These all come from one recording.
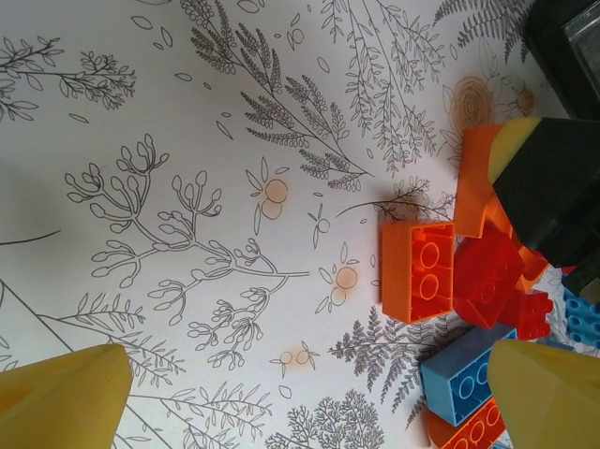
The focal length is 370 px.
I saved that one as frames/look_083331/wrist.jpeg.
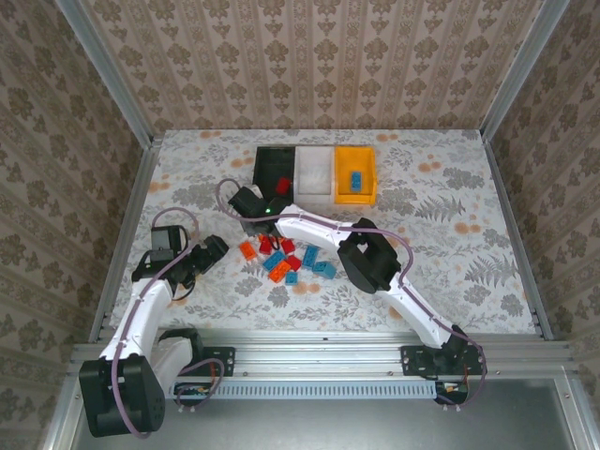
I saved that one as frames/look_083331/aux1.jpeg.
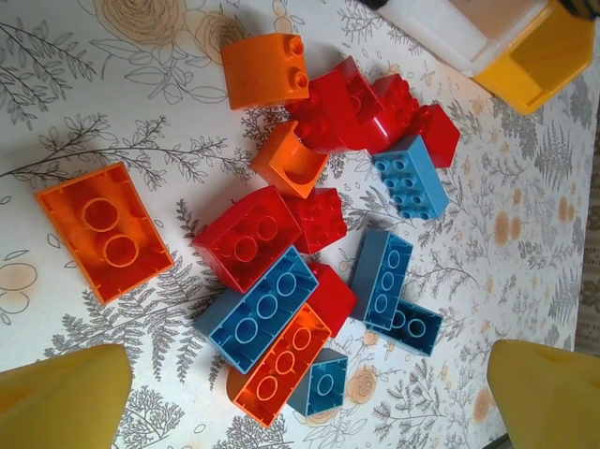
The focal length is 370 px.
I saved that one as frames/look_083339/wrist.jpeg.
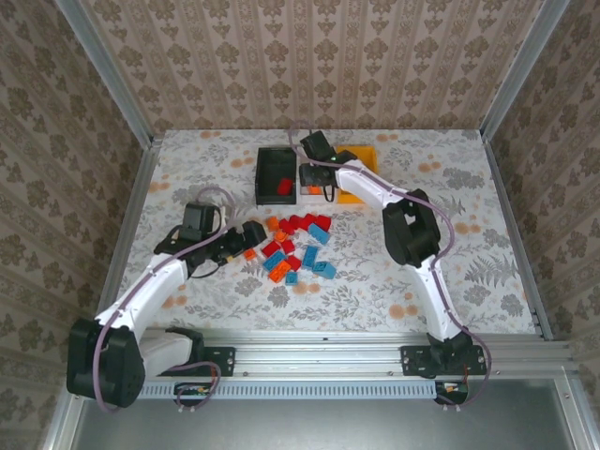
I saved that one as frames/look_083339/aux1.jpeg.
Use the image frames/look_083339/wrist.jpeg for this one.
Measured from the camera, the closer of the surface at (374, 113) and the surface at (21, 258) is the surface at (21, 258).
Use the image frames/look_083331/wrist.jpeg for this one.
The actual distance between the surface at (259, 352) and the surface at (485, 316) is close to 133 mm.
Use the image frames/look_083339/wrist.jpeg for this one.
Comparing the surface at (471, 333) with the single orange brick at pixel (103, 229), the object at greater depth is the surface at (471, 333).
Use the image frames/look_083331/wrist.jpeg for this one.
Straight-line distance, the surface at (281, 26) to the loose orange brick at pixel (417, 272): 130 mm.
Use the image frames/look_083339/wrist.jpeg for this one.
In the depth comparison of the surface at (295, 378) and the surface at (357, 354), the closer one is the surface at (295, 378).
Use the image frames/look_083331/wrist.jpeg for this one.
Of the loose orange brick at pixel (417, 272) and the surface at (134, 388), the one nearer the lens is the surface at (134, 388).
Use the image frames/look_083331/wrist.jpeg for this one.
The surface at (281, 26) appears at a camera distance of 153 mm.
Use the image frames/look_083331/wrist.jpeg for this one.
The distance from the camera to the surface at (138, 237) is 133 mm.
